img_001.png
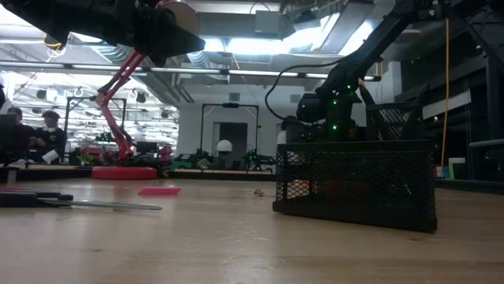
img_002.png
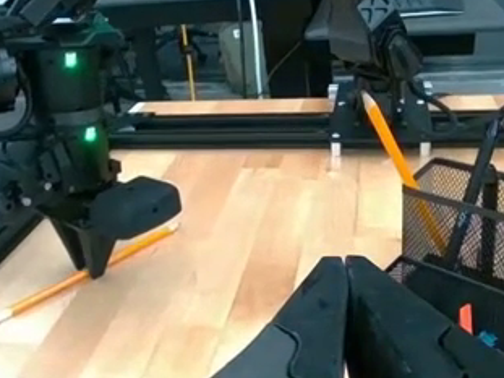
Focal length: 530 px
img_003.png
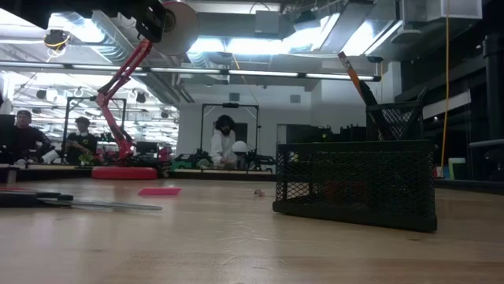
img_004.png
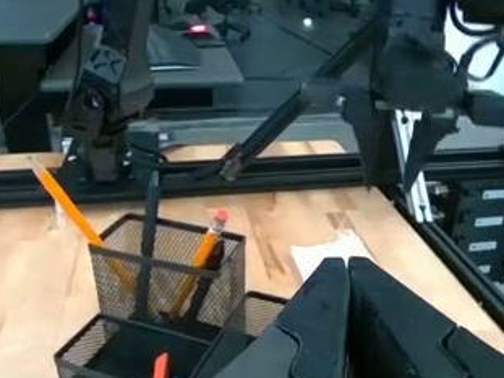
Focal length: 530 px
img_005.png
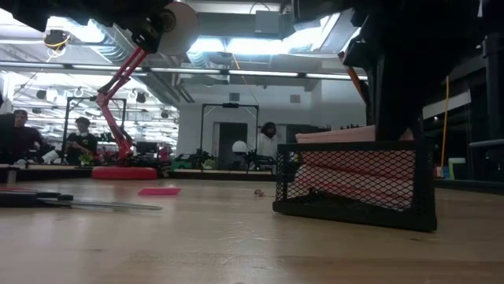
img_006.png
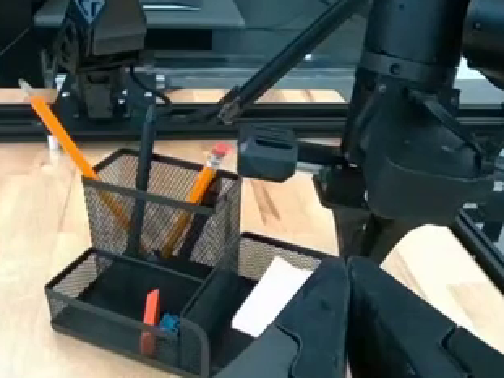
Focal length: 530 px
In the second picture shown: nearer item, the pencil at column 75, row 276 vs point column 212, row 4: the pencil at column 75, row 276
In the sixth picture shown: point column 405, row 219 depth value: 10.4 inches
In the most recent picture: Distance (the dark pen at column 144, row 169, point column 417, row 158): 7.1 inches
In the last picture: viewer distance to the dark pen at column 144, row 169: 13.8 inches
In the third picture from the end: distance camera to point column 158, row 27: 55.4 inches
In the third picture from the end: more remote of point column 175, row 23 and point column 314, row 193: point column 175, row 23
